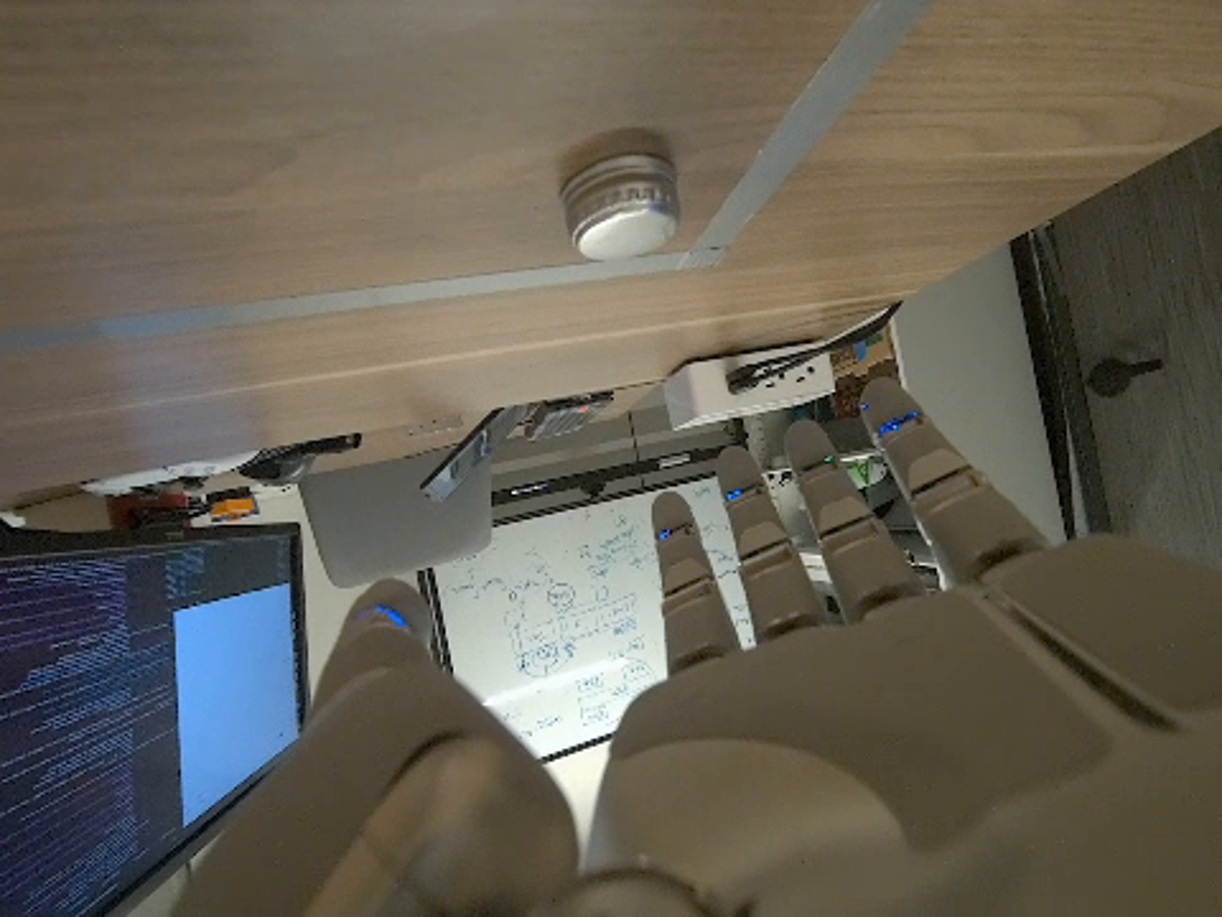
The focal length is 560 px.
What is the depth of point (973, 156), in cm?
22.1
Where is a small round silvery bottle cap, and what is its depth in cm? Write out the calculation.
Pixel: (622, 207)
Edges: (567, 216), (675, 198)
Size in pixels = √((675 - 567)² + (216 - 198)²) = 109 px
Real size ≈ 3.4 cm
Distance from the camera = focal length × real size / size in pixels = 560 × 3.4 / 109 = 17.5 cm
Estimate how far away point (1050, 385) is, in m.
1.552
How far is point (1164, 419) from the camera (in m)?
1.339
